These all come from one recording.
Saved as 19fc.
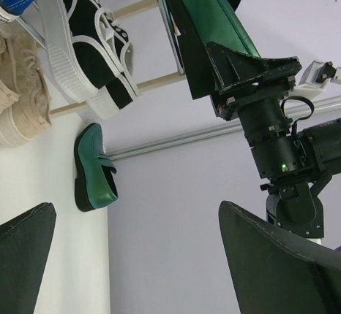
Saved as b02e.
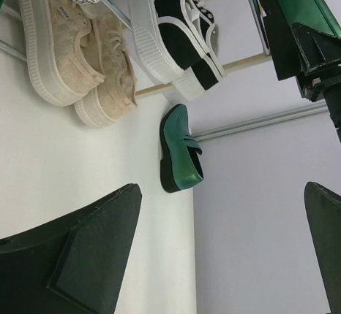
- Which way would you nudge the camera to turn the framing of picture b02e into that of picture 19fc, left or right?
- Right.
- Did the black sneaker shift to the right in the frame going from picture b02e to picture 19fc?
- No.
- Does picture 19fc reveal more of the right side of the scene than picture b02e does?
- Yes.
